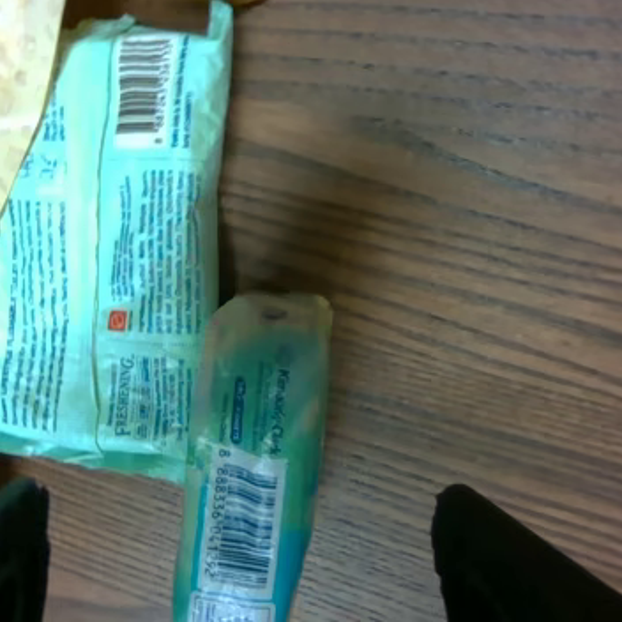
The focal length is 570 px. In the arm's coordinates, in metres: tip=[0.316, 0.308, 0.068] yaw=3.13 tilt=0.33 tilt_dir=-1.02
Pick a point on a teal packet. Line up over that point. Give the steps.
Teal packet: at (258, 410)
Going straight down, the gripper lands at: (276, 455)
Gap right in the picture ≈ -0.004 m
Gap up in the picture ≈ 0.009 m
Picture right, in the arm's axes = (cos(yaw), sin(yaw)) = (cos(3.13), sin(3.13)) = (-1.000, 0.012)
Picture up, in the arm's axes = (-sin(yaw), cos(yaw)) = (-0.012, -1.000)
Move = gap right * picture right + gap up * picture up = -0.004 * (-1.000, 0.012) + 0.009 * (-0.012, -1.000) = (0.004, -0.009) m
Target = tip + move = (0.316, 0.308) + (0.004, -0.009) = (0.320, 0.299) m
Length of the move = sqrt(0.004^2 + (-0.009)^2) = 0.010 m
Lined up before the move (within 0.02 m)? 0.010 < 0.02, so yes
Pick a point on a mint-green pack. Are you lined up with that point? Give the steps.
Mint-green pack: at (94, 262)
Going straight down, the gripper lands at: (276, 455)
Gap right in the picture ≈ -0.054 m
Gap up in the picture ≈ 0.035 m
Picture right, in the arm's axes = (cos(yaw), sin(yaw)) = (cos(3.13), sin(3.13)) = (-1.000, 0.012)
Picture up, in the arm's axes = (-sin(yaw), cos(yaw)) = (-0.012, -1.000)
Move = gap right * picture right + gap up * picture up = -0.054 * (-1.000, 0.012) + 0.035 * (-0.012, -1.000) = (0.054, -0.036) m
Target = tip + move = (0.316, 0.308) + (0.054, -0.036) = (0.370, 0.272) m
Length of the move = sqrt(0.054^2 + (-0.036)^2) = 0.065 m
Lined up (within 0.02 m)? 0.065 >= 0.02, so no
